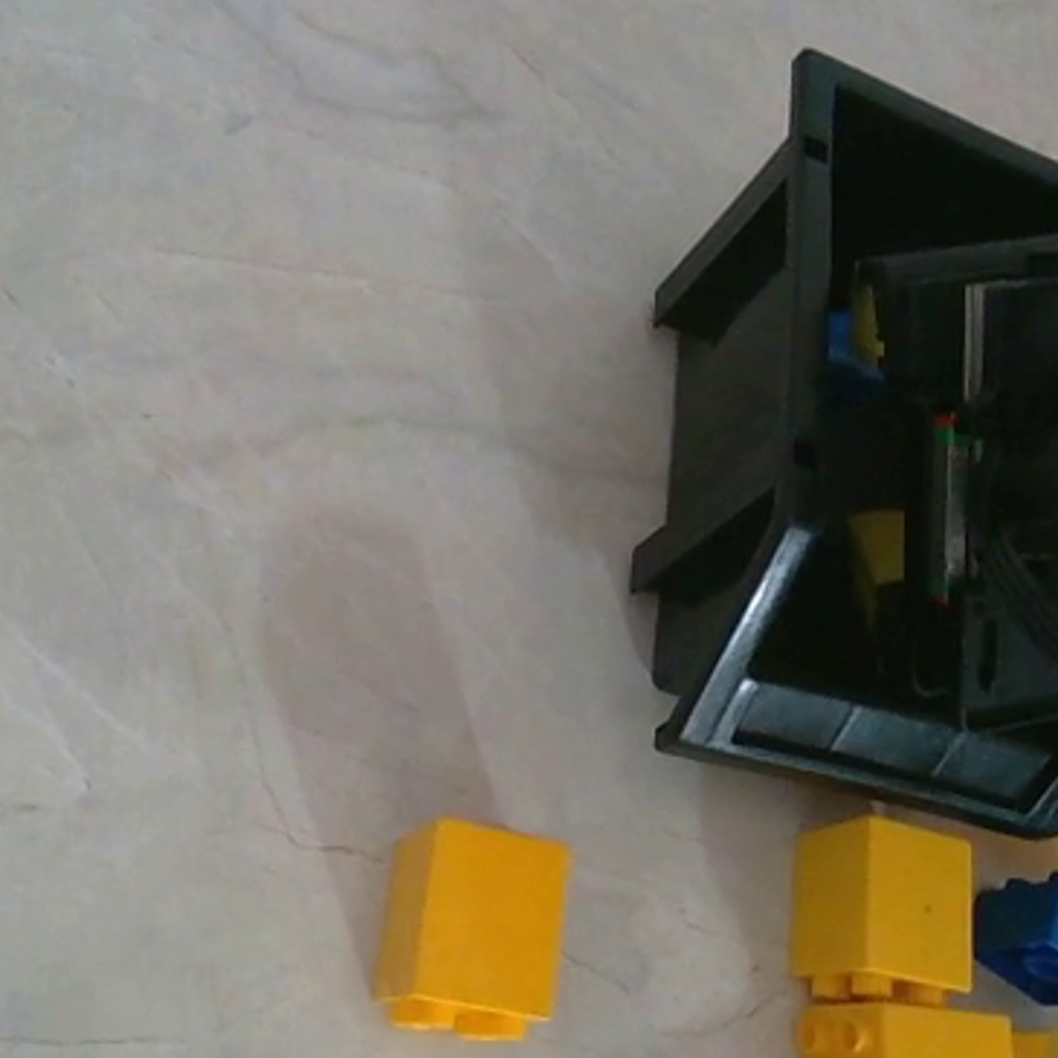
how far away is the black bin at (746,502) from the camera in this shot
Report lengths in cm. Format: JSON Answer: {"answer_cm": 26}
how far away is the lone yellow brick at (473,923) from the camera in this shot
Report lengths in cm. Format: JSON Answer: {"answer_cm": 24}
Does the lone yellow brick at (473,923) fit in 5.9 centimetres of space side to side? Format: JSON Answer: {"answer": true}
